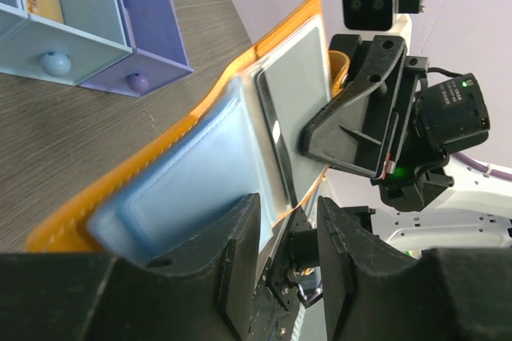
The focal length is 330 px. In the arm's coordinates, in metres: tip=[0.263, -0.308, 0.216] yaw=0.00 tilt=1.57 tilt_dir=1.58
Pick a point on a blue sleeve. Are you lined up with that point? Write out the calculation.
Blue sleeve: pixel (191, 182)
Spot straight below the gripper: (37, 281)
Offset right in the image ≈ -0.044 m (measured in the arm's xy plane; from this camera angle, the point appears right of the landing spot)
Offset up in the image ≈ -0.014 m (measured in the arm's xy plane; from this camera angle, the point appears above the landing spot)
Image right, in the arm's axes = (cos(yaw), sin(yaw)) = (cos(0.00), sin(0.00)) = (1.000, 0.000)
Image up, in the arm's axes = (-sin(yaw), cos(yaw)) = (0.000, 1.000)
Move = offset right × image right + offset up × image up = -0.044 × (1.000, 0.000) + (-0.014) × (0.000, 1.000) = (-0.044, -0.014) m
Target = tip + move = (0.263, -0.308) + (-0.044, -0.014) = (0.219, -0.322) m
Length of the move = √((-0.044)² + (-0.014)²) = 0.046 m
Lined up (within 0.02 m)? 0.046 ≥ 0.02, so no
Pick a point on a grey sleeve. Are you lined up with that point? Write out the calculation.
Grey sleeve: pixel (299, 82)
Spot straight below the gripper: (37, 281)
Offset right in the image ≈ -0.021 m (measured in the arm's xy plane; from this camera angle, the point appears right of the landing spot)
Offset up in the image ≈ 0.050 m
Image right, in the arm's axes = (cos(yaw), sin(yaw)) = (cos(0.00), sin(0.00)) = (1.000, 0.000)
Image up, in the arm's axes = (-sin(yaw), cos(yaw)) = (0.000, 1.000)
Move = offset right × image right + offset up × image up = -0.021 × (1.000, 0.000) + 0.050 × (0.000, 1.000) = (-0.021, 0.050) m
Target = tip + move = (0.263, -0.308) + (-0.021, 0.050) = (0.242, -0.258) m
Length of the move = √((-0.021)² + 0.050²) = 0.054 m
Lined up (within 0.02 m)? 0.054 ≥ 0.02, so no
